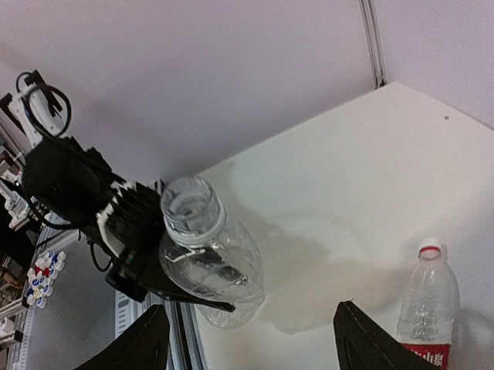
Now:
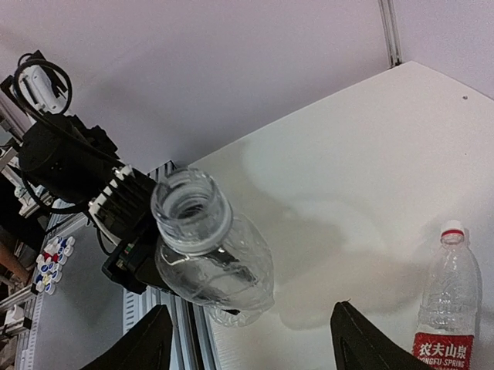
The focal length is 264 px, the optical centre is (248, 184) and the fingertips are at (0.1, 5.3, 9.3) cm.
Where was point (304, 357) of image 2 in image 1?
[295, 358]
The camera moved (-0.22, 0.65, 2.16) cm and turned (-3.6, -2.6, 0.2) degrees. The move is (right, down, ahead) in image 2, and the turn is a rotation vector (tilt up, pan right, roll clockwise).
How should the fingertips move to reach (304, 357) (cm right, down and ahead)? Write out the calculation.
Same point in image 1: (295, 358)
Lens distortion: too large to triangulate
Depth ≈ 26.0 cm
Right of the camera ≈ 6.6 cm
Down from the camera ≈ 20.5 cm
From the fingertips = (right, down, depth) − fingertips = (6.6, 20.5, 26.0) − (0.1, 5.3, 9.3) = (6.5, 15.2, 16.7) cm
Would closing now pinch that exact spot? no
